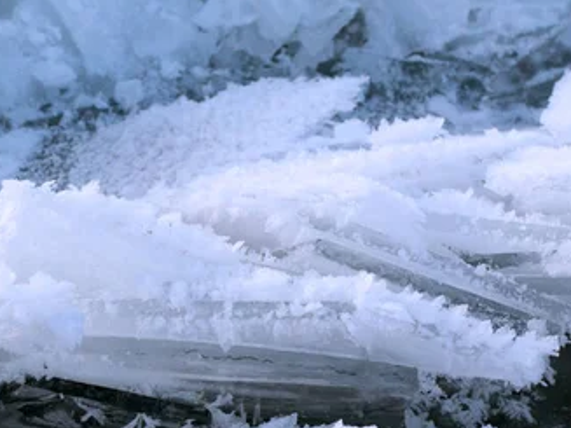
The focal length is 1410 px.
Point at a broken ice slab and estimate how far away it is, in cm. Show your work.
Position in the image: (339, 332)
Edges: (84, 311), (556, 346)
Apparent size = √((556 − 84)² + (346 − 311)²) = 473 px
Physical size ≈ 35.0 cm
Depth = focal length × physical size / apparent size = 1410 × 35.0 / 473 = 104.3 cm
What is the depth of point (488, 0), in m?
1.548
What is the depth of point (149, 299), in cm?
105.0
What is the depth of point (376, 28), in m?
1.542
